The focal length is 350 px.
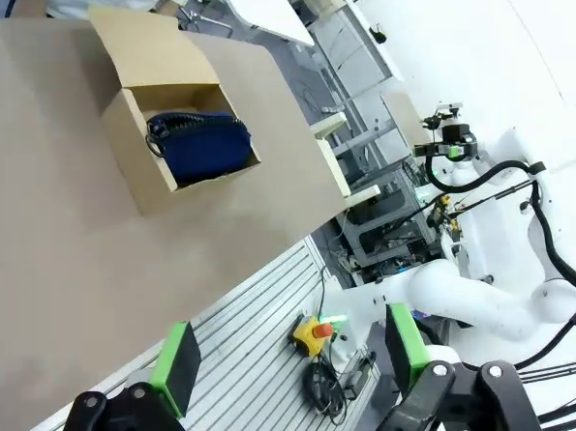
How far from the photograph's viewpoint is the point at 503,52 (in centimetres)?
283.5

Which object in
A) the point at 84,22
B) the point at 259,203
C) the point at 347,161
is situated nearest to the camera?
the point at 84,22

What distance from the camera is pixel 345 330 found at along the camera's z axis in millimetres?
981

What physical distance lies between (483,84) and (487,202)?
1.508 meters

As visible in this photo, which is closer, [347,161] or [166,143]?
[166,143]

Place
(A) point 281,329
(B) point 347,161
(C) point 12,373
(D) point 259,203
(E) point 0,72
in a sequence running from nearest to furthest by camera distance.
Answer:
(C) point 12,373 → (E) point 0,72 → (D) point 259,203 → (A) point 281,329 → (B) point 347,161

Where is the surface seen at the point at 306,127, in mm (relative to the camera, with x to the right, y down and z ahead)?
(56, -267, 1037)

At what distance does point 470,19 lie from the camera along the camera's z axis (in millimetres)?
2910

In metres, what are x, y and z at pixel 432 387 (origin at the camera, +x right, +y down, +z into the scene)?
(0.041, 0.049, 0.086)

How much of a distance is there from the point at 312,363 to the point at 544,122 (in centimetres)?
345.4

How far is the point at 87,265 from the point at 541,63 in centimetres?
395.3

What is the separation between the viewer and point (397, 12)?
3294mm

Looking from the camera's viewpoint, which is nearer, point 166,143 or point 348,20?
point 166,143

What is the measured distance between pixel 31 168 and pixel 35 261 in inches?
5.16

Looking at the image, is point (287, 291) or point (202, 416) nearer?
point (202, 416)

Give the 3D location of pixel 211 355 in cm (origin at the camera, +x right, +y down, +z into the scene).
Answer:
(-15.8, 28.8, 67.5)

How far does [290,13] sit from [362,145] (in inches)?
59.37

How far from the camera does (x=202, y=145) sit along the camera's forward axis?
571 millimetres

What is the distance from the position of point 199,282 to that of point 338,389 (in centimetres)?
57.7

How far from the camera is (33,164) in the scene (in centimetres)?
39.7

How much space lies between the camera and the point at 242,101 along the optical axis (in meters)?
0.826

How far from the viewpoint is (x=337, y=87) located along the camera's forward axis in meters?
3.680

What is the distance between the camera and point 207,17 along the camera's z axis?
2.269 m
